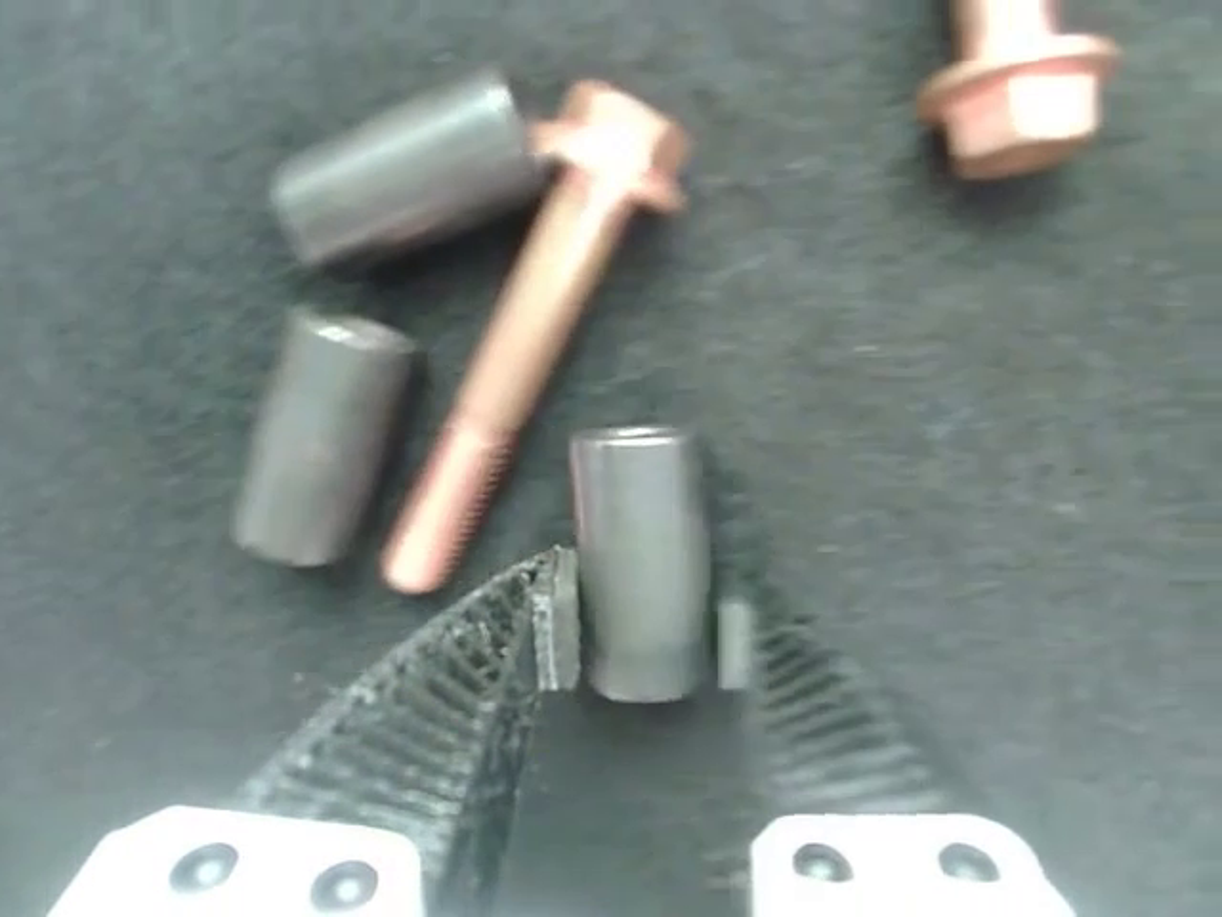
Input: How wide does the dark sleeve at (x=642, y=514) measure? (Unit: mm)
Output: About 18 mm.
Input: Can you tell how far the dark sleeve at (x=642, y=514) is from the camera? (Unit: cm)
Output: Its depth is about 11.5 cm.
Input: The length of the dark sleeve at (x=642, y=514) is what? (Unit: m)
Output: Looks like 0.038 m.
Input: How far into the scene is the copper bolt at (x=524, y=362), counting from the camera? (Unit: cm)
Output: Its depth is about 12.7 cm.
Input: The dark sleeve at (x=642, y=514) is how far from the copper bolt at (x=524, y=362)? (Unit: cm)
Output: My estimate is 3.0 cm.
